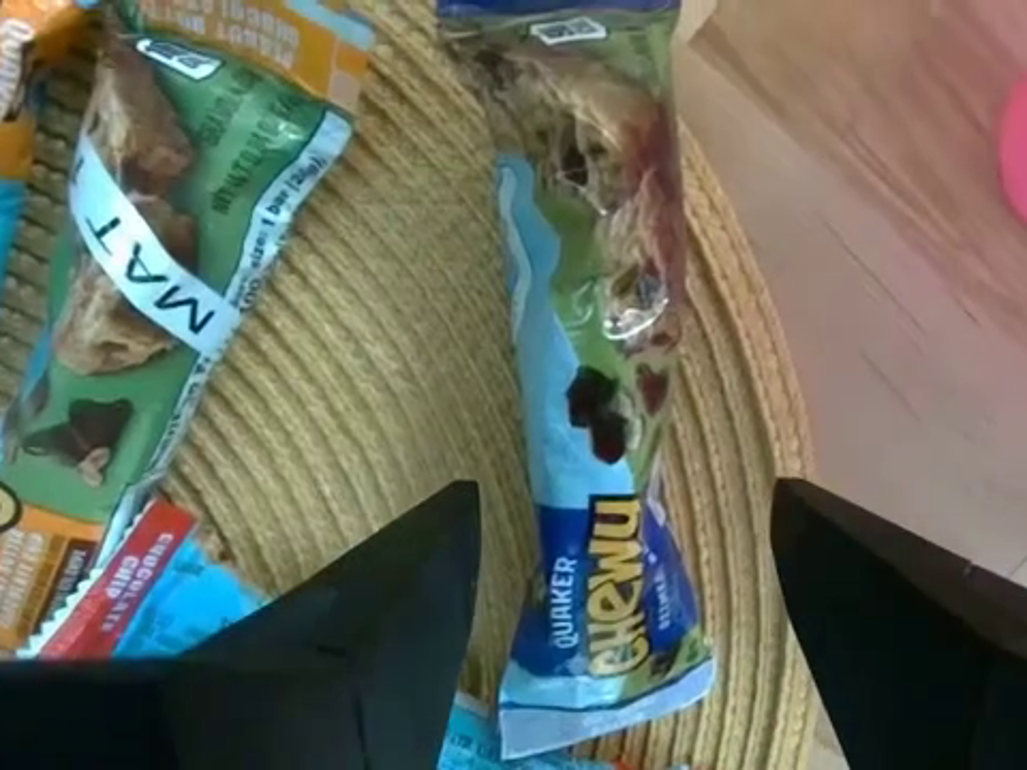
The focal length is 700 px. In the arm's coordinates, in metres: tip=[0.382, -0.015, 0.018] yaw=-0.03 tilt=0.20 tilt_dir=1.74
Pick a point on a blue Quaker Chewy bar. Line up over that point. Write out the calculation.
Blue Quaker Chewy bar: pixel (598, 426)
Going straight down, the gripper lands at: (628, 499)
Error right in the picture ~ -0.005 m
Error up in the picture ~ 0.013 m
Picture right, in the arm's axes = (cos(yaw), sin(yaw)) = (cos(-0.03), sin(-0.03)) = (1.000, -0.030)
Picture up, in the arm's axes = (-sin(yaw), cos(yaw)) = (0.030, 1.000)
Move = error right * picture right + error up * picture up = -0.005 * (1.000, -0.030) + 0.013 * (0.030, 1.000) = (-0.005, 0.013) m
Goal = tip + move = (0.382, -0.015) + (-0.005, 0.013) = (0.377, -0.002) m
Distance to move = sqrt((-0.005)**2 + 0.013**2) = 0.014 m
Lined up to begin with (within 0.02 m)? 0.014 < 0.02, so yes
